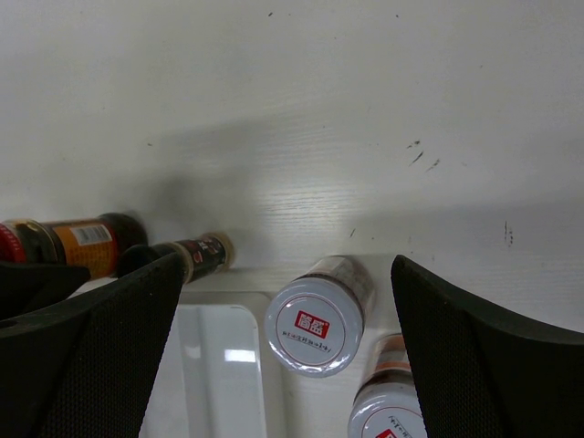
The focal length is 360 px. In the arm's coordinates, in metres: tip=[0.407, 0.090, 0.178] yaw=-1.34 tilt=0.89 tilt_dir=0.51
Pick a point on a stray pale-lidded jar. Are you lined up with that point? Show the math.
Stray pale-lidded jar: pixel (317, 315)
Going straight down, the gripper lands at: (356, 234)
Offset right in the picture ≈ -0.007 m
Offset up in the picture ≈ -0.043 m
Picture right, in the arm's axes = (cos(yaw), sin(yaw)) = (cos(-1.34), sin(-1.34)) = (0.229, -0.973)
Picture up, in the arm's axes = (-sin(yaw), cos(yaw)) = (0.973, 0.229)
Move = offset right × picture right + offset up × picture up = -0.007 × (0.229, -0.973) + (-0.043) × (0.973, 0.229) = (-0.043, -0.003) m
Goal = tip + move = (0.407, 0.090) + (-0.043, -0.003) = (0.364, 0.087) m
Distance to move = √((-0.043)² + (-0.003)²) = 0.043 m
Lined up (within 0.02 m)? 0.043 ≥ 0.02, so no
